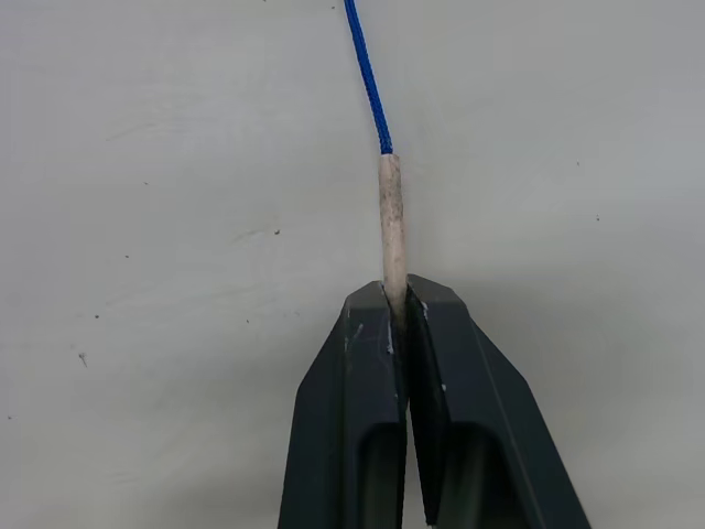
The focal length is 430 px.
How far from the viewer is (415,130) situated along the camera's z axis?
103 millimetres

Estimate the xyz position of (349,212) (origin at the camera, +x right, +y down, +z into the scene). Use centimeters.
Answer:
(-0.1, -1.2, 10.2)

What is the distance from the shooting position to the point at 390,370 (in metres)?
0.065

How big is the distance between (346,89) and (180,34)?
45mm

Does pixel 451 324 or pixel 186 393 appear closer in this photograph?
pixel 451 324

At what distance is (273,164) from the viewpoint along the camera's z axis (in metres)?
0.105

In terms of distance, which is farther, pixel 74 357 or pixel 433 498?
pixel 74 357

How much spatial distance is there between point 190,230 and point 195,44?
0.047 metres

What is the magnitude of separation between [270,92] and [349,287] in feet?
0.170

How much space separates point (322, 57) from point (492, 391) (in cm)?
8.6

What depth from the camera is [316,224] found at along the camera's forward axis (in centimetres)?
10.3

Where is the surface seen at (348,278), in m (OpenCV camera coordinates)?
(-0.001, 0.004, 0.101)

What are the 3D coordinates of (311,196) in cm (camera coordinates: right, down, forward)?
(-1.0, -1.5, 10.3)

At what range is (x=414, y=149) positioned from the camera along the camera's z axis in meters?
0.102

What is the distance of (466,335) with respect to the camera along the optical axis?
0.231ft

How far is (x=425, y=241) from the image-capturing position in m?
0.100

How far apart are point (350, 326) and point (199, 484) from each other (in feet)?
0.194

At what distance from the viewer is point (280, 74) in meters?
0.106

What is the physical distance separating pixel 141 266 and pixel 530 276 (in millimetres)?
93

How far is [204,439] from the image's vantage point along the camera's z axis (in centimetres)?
9.9

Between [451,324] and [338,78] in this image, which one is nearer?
[451,324]
